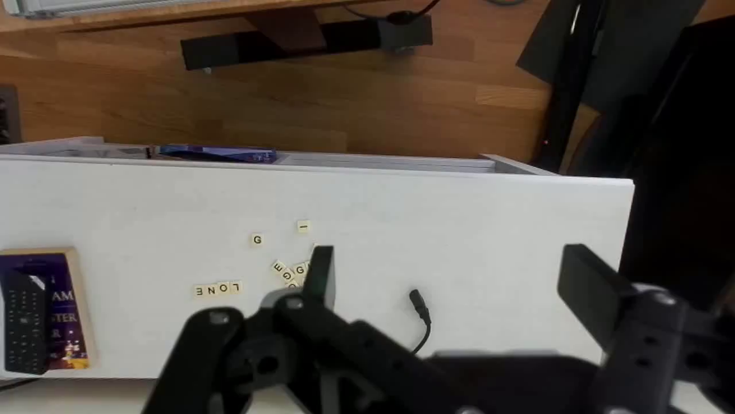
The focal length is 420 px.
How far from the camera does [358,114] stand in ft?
4.097

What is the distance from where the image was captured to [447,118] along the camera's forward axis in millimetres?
1244

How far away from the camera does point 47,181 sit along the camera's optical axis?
61.7 cm

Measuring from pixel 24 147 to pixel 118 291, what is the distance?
356mm

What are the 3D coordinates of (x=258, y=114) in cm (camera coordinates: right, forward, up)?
(-33.3, 125.8, 28.5)

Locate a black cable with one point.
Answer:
(422, 310)

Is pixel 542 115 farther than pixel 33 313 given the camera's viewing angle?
Yes

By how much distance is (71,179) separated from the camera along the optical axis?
2.025ft

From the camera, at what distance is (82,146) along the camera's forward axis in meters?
0.952

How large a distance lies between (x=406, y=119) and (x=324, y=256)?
1142 mm

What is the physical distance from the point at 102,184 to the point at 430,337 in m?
0.560

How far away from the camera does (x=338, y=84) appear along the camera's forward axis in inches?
48.26

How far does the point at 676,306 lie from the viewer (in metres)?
0.113

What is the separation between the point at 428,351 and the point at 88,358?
0.553 metres

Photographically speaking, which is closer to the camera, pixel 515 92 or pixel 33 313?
pixel 33 313

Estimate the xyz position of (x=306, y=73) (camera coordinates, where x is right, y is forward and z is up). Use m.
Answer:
(-0.183, 1.220, 0.396)

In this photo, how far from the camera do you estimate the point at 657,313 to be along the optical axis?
11.0cm

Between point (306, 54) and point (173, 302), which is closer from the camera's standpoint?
point (173, 302)
